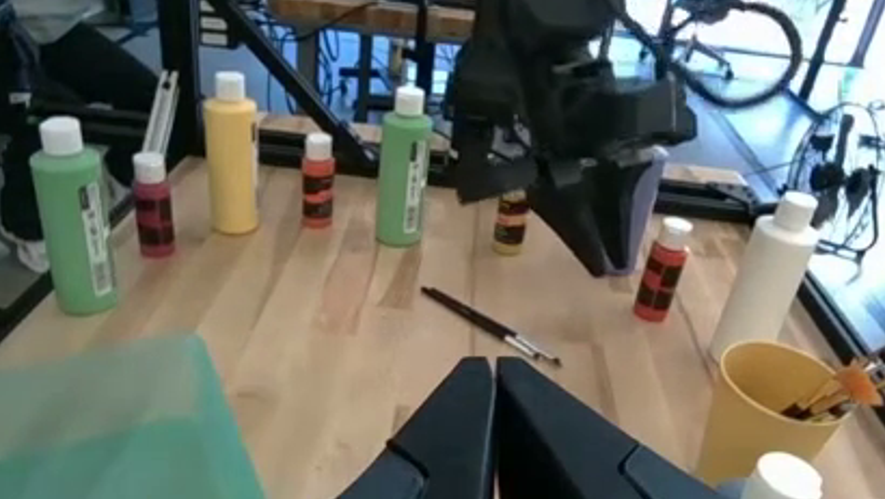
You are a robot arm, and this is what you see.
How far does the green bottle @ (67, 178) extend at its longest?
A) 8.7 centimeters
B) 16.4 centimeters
B
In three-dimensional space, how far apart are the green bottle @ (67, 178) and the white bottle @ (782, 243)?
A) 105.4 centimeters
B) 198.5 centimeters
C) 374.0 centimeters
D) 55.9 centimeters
D
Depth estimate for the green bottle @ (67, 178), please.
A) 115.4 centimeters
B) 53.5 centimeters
B
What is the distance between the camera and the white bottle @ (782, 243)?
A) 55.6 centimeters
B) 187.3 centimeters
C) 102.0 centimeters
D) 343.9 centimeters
A
